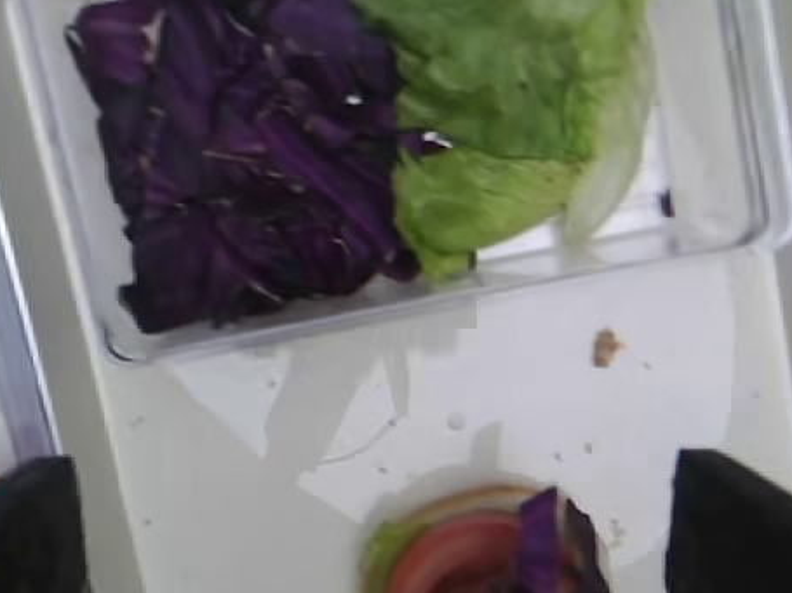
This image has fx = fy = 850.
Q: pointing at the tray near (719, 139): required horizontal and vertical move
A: Right by 103 mm and up by 26 mm.
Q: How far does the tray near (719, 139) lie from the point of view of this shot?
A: 253 mm.
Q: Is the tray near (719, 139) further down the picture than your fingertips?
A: No.
